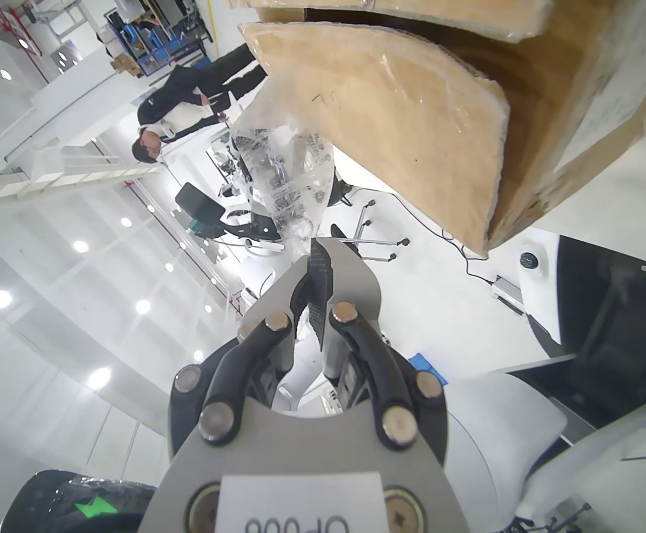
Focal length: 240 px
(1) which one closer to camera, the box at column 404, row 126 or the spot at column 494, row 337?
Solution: The nearer one is the box at column 404, row 126.
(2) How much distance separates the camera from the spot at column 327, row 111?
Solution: About 20.0 centimetres.
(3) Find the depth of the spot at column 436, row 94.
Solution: About 9.5 centimetres from the camera.
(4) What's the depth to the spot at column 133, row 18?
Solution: Somewhere near 371.3 centimetres.
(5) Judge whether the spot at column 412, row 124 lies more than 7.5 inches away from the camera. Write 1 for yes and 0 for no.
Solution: 0
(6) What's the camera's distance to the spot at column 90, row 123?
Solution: Close to 457.2 centimetres.
